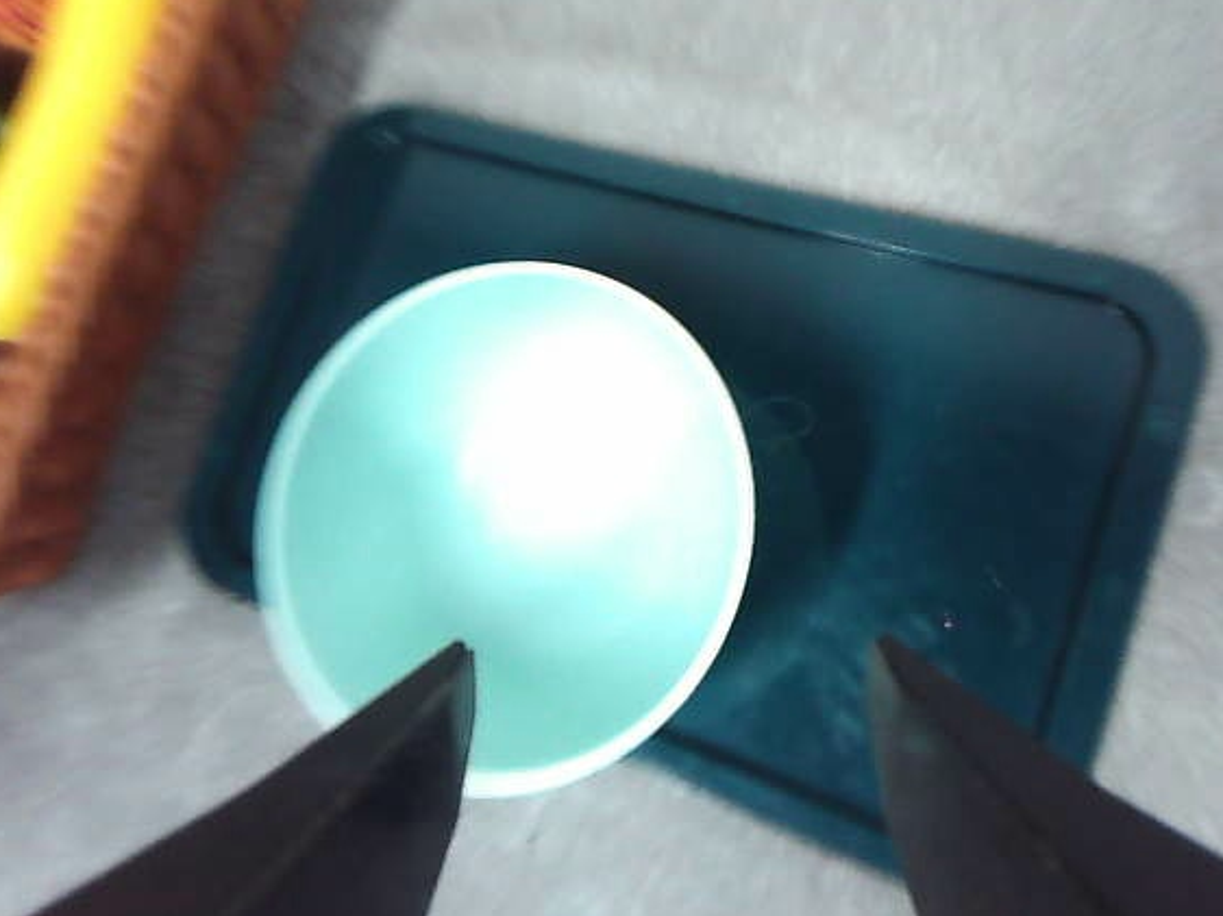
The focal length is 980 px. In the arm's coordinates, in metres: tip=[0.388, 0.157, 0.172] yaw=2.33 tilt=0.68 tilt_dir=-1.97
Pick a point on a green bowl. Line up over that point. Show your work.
Green bowl: at (508, 527)
Spot straight below the gripper: (835, 678)
Offset right in the image ≈ -0.091 m
Offset up in the image ≈ 0.041 m
Image right, in the arm's axes = (cos(yaw), sin(yaw)) = (cos(2.33), sin(2.33)) = (-0.688, 0.725)
Image up, in the arm's axes = (-sin(yaw), cos(yaw)) = (-0.725, -0.688)
Move = offset right * image right + offset up * image up = -0.091 * (-0.688, 0.725) + 0.041 * (-0.725, -0.688) = (0.033, -0.094) m
Target = tip + move = (0.388, 0.157) + (0.033, -0.094) = (0.421, 0.063) m
Length of the move = sqrt(0.033^2 + (-0.094)^2) = 0.100 m
Already lined up (within 0.02 m)? 0.100 >= 0.02, so no
